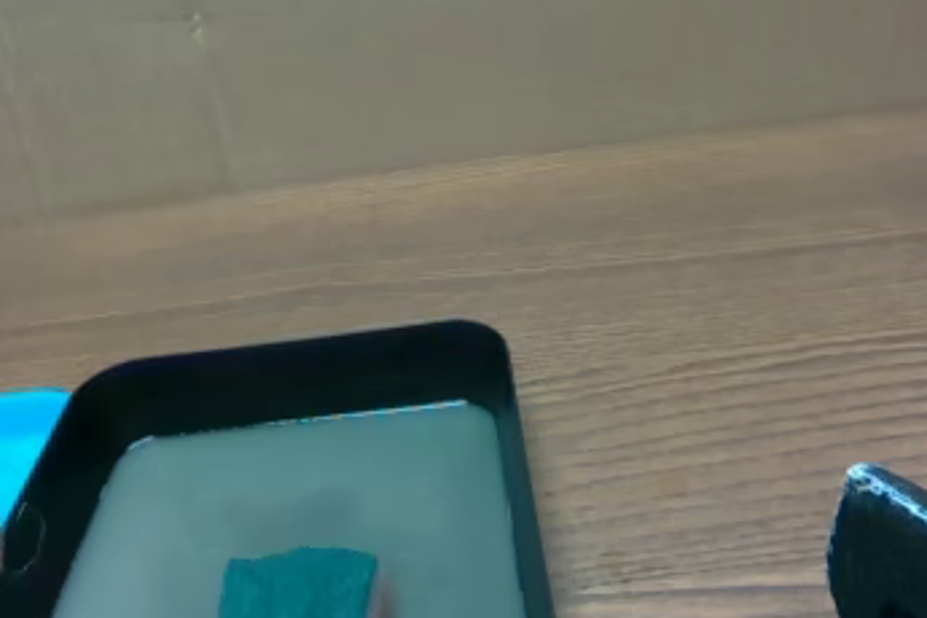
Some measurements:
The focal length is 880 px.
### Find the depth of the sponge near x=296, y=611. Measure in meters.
It's roughly 0.265 metres from the lens.

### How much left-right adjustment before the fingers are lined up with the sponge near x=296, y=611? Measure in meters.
0.035 metres to the left or so.

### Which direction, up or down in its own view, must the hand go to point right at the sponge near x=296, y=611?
Shift down, then it points at the sponge near x=296, y=611.

